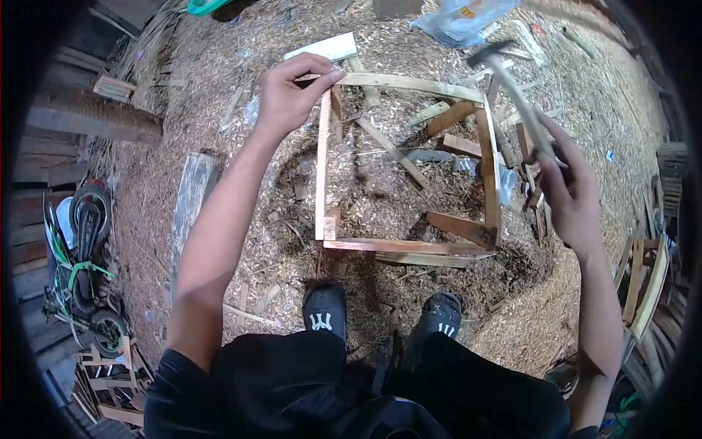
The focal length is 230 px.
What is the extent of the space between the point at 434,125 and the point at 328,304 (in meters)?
0.483

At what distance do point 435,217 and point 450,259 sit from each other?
10.6cm

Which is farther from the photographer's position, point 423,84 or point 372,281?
point 372,281

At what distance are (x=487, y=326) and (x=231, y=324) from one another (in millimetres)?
801

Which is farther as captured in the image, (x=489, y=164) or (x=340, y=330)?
(x=340, y=330)

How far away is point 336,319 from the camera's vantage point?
20.06 inches

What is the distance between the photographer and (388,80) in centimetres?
25.3

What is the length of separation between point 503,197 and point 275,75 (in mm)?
478

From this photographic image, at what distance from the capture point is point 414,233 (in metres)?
0.505

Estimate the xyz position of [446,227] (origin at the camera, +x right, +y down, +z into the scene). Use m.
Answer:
(0.175, 0.002, 0.401)

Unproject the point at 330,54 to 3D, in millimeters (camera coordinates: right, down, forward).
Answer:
(-60, -433, 441)

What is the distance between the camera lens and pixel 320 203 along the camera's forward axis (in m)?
0.272

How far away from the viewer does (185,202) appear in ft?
1.627

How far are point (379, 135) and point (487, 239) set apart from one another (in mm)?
332

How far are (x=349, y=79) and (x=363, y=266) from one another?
0.403 m

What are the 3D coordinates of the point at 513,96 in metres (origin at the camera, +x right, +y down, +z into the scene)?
(0.163, -0.133, 0.159)

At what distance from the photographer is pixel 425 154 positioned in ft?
1.602

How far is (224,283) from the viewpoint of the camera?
0.262 metres

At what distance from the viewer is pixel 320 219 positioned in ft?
0.895

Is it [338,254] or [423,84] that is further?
[338,254]

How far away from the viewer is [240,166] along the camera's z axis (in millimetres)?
249
